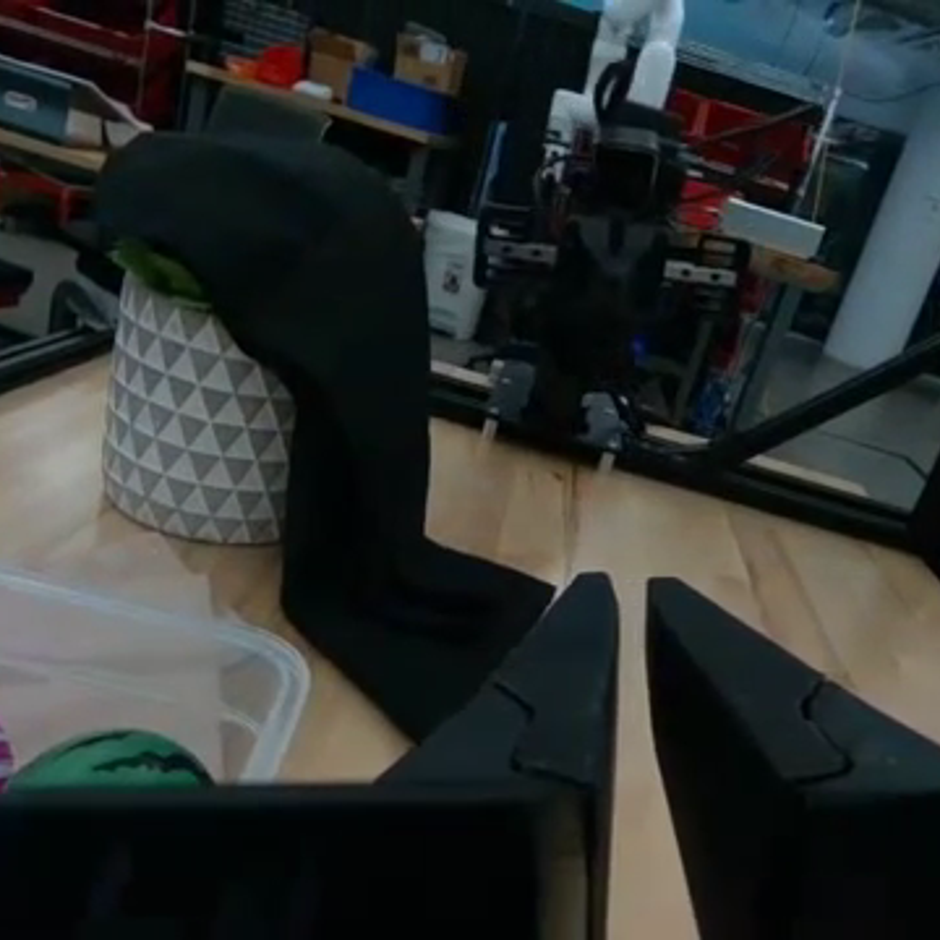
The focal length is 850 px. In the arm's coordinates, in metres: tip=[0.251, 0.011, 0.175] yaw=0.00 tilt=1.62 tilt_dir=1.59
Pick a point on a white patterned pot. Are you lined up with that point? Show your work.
White patterned pot: pixel (197, 416)
Going straight down, the gripper lands: below the image
Offset right in the image ≈ -0.175 m
Offset up in the image ≈ 0.323 m
Image right, in the arm's axes = (cos(yaw), sin(yaw)) = (cos(0.00), sin(0.00)) = (1.000, 0.000)
Image up, in the arm's axes = (-sin(yaw), cos(yaw)) = (0.000, 1.000)
Move = offset right × image right + offset up × image up = -0.175 × (1.000, 0.000) + 0.323 × (0.000, 1.000) = (-0.175, 0.323) m
Goal = tip + move = (0.251, 0.011) + (-0.175, 0.323) = (0.076, 0.334) m
Length of the move = √((-0.175)² + 0.323²) = 0.367 m
Lined up (within 0.02 m)? 0.367 ≥ 0.02, so no
